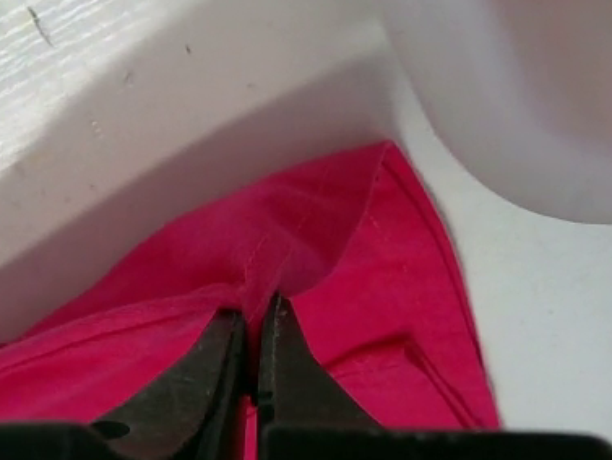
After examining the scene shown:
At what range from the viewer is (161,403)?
0.277 ft

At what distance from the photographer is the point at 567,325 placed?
270 millimetres

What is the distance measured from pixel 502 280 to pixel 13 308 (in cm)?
18.9

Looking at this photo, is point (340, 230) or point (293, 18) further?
point (340, 230)

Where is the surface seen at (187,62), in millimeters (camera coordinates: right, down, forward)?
(-35, -50, 189)

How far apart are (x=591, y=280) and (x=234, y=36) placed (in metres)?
0.169

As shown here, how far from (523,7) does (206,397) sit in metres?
0.151

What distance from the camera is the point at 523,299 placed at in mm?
259

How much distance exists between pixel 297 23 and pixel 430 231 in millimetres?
88

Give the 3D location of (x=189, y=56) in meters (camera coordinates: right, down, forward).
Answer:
(-0.035, -0.051, 0.188)

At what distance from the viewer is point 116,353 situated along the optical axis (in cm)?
23.7

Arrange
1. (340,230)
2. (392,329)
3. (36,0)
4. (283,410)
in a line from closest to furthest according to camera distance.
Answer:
(283,410) → (36,0) → (340,230) → (392,329)

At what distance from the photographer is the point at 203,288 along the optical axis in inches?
8.49

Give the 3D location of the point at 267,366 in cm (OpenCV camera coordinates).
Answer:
(-0.6, 2.2, 10.1)

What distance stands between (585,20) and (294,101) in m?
0.089

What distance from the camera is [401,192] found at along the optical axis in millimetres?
218

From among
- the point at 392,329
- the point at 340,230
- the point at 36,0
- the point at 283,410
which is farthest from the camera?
the point at 392,329

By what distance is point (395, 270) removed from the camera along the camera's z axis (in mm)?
238

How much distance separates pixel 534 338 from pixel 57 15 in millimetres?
220

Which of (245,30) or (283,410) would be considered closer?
(283,410)

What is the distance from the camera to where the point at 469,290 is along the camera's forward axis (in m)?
0.254

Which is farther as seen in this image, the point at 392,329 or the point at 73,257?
the point at 392,329

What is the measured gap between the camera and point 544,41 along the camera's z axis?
19.0cm
